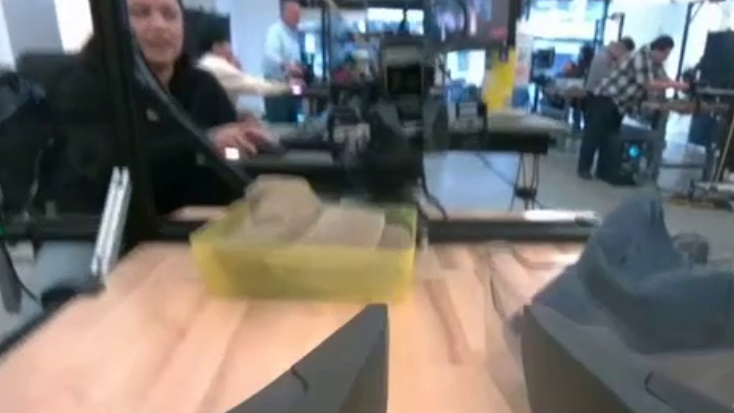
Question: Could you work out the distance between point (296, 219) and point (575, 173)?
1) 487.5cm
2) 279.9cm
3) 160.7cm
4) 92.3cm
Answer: 1

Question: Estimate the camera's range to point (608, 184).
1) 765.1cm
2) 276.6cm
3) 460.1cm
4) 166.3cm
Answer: 3

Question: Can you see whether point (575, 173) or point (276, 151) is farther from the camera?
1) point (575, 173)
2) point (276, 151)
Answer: 1

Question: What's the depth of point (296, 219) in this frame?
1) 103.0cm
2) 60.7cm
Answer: 2

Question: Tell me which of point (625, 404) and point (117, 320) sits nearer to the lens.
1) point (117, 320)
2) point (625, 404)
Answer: 2

